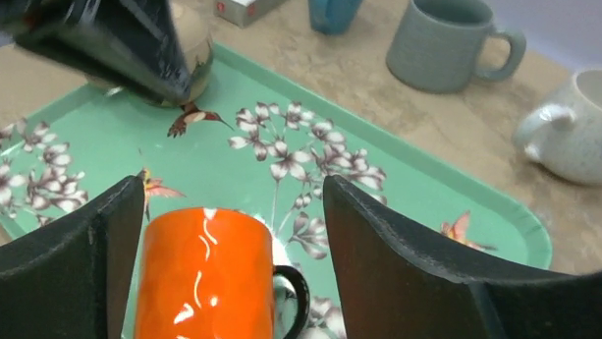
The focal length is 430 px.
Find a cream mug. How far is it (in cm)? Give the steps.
Position in the image: (580, 135)
Edge pixels: (579, 72), (579, 183)
Apparent size = 183 - 72 = 111 px
Actual size ≈ 10.1 cm
Distance = focal length · actual size / apparent size = 430 · 10.1 / 111 = 39.1 cm
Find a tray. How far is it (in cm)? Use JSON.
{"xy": [251, 164], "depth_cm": 40.8}
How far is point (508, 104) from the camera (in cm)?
48.5
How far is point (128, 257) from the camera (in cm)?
12.8
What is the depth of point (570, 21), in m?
0.538
